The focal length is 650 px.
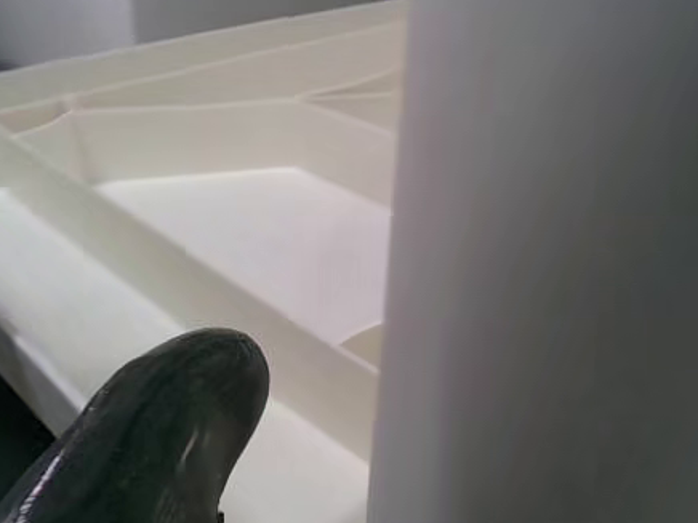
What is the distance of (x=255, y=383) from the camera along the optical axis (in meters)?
0.090

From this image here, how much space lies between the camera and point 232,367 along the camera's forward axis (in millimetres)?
85

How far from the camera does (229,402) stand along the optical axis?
8.1cm

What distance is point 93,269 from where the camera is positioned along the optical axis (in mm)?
202

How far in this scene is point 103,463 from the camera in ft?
0.203

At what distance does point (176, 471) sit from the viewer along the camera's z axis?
0.067 m
